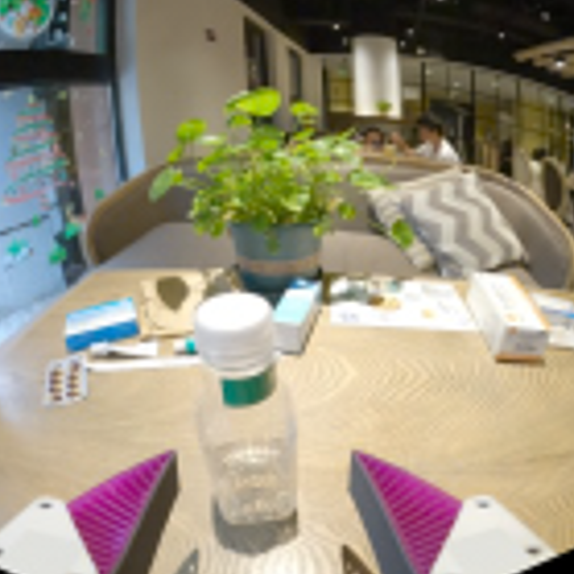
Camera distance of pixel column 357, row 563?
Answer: 18.5 cm
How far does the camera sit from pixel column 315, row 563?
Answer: 18.7 cm
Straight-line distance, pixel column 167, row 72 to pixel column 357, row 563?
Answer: 225.7 cm
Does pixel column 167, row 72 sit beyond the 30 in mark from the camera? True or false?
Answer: true
